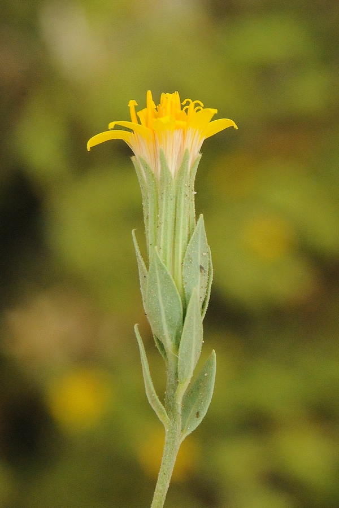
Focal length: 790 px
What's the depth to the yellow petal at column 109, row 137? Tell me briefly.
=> Close to 8.6 cm.
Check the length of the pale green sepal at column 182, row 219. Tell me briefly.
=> Around 1.7 cm, longest side.
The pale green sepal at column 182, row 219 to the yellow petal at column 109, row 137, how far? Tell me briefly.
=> I get 1.2 cm.
